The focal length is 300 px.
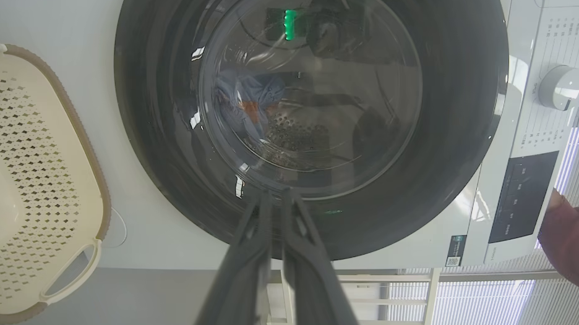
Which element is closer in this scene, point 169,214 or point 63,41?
point 63,41

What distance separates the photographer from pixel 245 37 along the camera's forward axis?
391mm

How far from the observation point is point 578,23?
0.35 metres

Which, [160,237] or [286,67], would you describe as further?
[160,237]

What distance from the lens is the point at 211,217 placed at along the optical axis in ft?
1.49

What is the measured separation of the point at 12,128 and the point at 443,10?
0.59m

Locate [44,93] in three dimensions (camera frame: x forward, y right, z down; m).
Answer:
(0.398, -0.333, -0.094)

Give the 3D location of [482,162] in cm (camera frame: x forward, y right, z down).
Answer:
(42.4, 27.4, 0.0)

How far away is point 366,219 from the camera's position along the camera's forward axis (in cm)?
45.1

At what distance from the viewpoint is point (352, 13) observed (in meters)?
0.37

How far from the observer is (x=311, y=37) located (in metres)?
0.39

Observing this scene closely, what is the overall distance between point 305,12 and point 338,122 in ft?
0.49

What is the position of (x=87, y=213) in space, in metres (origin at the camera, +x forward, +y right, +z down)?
(0.471, -0.321, 0.082)

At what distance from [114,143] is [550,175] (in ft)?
2.18

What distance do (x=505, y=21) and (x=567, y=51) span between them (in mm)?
120

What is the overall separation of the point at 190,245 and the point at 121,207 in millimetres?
135

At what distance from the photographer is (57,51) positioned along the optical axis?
40.7 cm

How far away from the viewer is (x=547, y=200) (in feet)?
1.52

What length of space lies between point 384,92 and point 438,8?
11.2 centimetres

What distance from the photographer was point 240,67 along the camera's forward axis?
411mm
